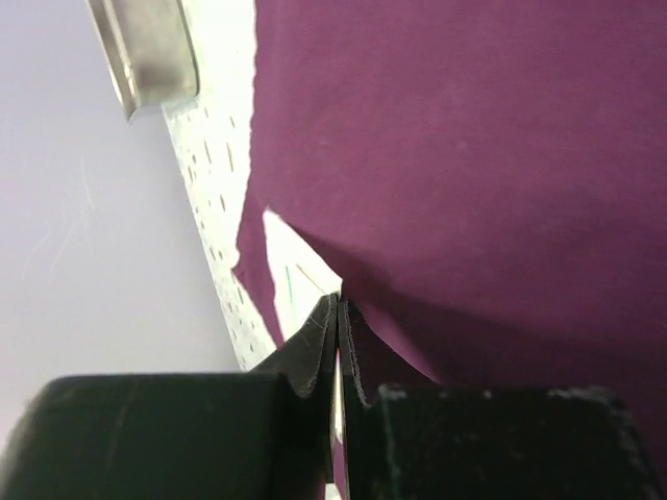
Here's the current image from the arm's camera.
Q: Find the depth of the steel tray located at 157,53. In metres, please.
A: Roughly 0.269 metres.
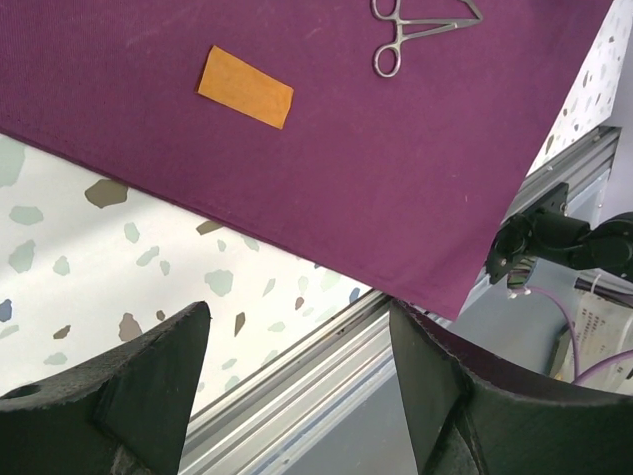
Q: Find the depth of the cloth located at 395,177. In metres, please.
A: Roughly 0.319 metres.
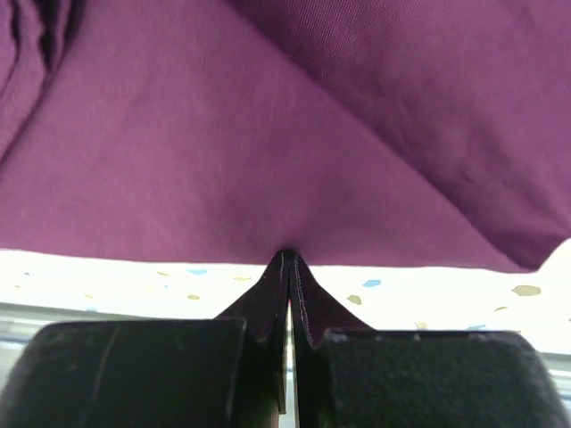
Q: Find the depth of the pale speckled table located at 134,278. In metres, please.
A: Roughly 0.268 metres.
